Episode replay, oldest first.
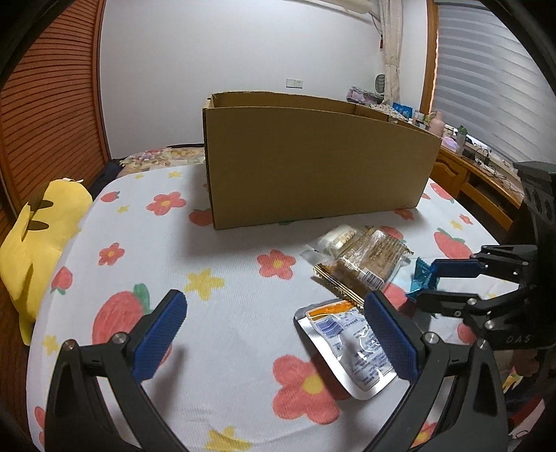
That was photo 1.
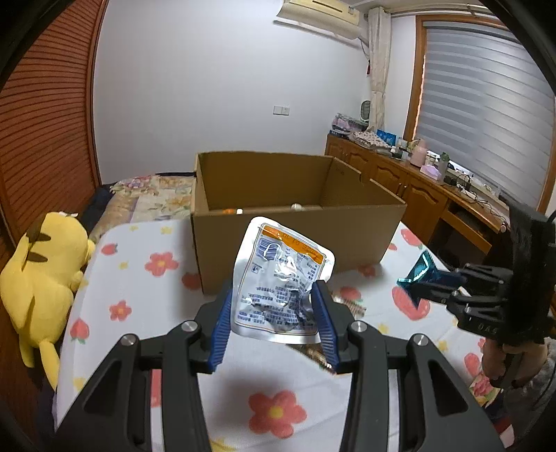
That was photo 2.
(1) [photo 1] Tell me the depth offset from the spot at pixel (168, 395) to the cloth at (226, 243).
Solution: I'd say 0.113m.
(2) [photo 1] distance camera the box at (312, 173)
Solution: About 0.201m from the camera.
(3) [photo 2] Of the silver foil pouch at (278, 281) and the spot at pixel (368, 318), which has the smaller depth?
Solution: The silver foil pouch at (278, 281) is closer.
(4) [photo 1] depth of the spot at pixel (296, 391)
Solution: Approximately 0.105m.
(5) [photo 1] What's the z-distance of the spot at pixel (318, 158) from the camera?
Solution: Roughly 0.191m.
